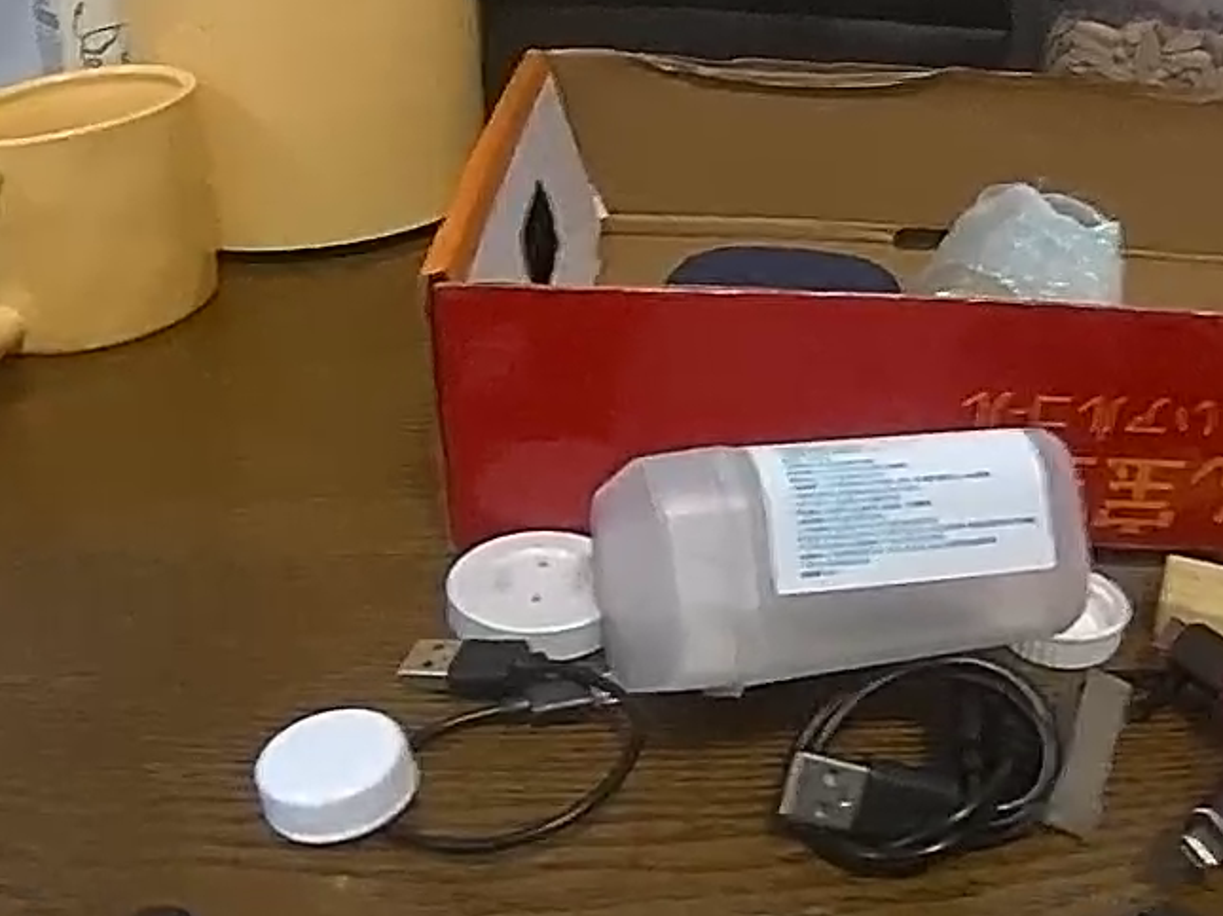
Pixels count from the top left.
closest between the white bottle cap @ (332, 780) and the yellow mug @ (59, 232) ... white bottle cap
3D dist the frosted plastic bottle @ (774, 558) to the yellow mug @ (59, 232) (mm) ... 294
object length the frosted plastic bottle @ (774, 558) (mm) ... 93
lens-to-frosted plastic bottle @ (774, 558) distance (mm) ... 242
